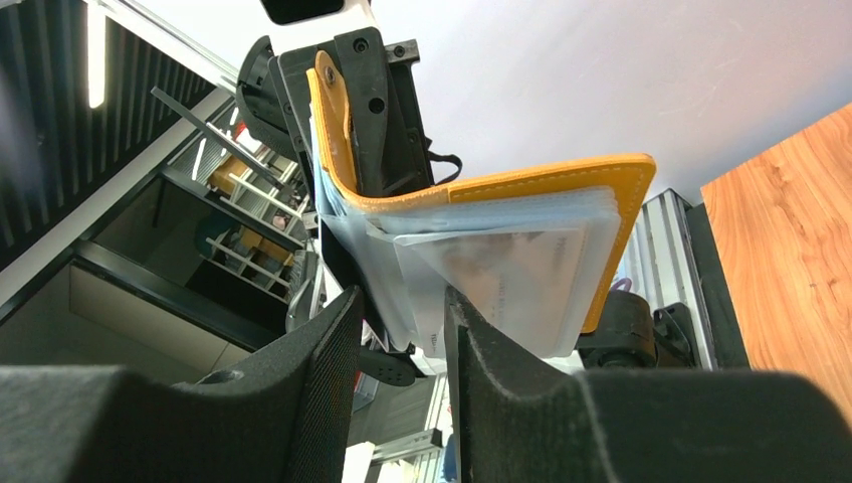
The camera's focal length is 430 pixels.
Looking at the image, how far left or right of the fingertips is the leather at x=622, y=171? Right by 6.3cm
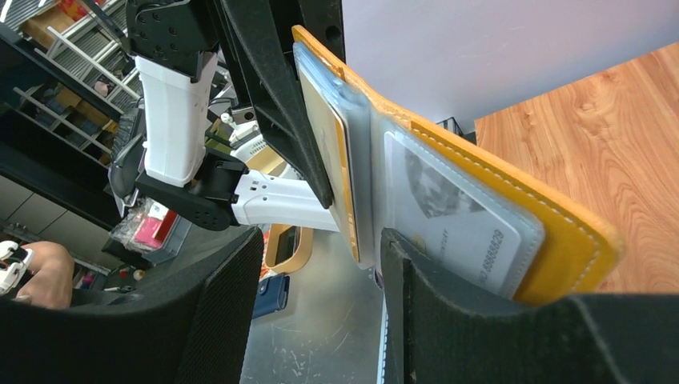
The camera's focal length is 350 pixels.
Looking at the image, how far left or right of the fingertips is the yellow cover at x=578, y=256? Right by 5.6cm
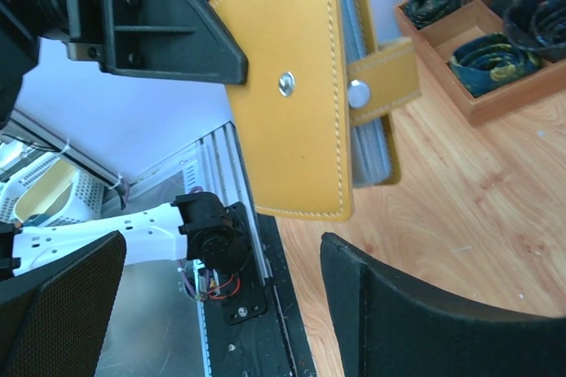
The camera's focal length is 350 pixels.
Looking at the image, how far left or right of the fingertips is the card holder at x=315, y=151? Right by 3.6cm
